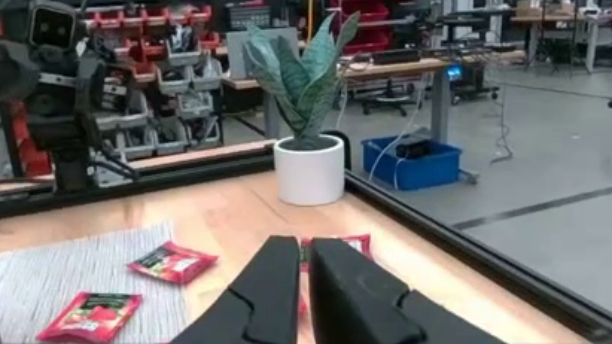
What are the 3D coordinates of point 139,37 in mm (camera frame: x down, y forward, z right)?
(-649, 2251, -809)

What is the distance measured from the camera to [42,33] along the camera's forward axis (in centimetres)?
50.6

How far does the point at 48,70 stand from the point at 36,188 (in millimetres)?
254

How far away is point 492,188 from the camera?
2952mm

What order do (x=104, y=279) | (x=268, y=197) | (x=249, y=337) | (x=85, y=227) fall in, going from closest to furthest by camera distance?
(x=249, y=337)
(x=104, y=279)
(x=85, y=227)
(x=268, y=197)

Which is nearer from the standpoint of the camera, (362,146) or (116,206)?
(116,206)

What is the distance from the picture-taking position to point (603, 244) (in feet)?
7.50

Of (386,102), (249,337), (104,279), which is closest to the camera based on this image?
(249,337)

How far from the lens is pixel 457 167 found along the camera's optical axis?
3.08m

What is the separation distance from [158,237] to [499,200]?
2.54 metres

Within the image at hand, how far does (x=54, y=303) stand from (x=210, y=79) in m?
2.07

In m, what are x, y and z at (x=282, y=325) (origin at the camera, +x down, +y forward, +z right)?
(0.020, 0.064, -0.003)

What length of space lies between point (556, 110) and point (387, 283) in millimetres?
5133

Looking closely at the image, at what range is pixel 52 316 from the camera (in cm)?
41.8

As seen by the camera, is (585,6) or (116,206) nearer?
(116,206)

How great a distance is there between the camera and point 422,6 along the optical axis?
3553 mm

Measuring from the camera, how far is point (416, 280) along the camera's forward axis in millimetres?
466

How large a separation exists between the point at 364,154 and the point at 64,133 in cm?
276.6

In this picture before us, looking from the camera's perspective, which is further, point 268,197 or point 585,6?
point 585,6

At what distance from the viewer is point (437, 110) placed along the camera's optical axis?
3.24 m

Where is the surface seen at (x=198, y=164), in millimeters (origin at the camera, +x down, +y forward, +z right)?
(-12, 777, -177)

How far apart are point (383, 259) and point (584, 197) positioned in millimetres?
2704

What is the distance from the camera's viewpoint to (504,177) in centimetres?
310.0
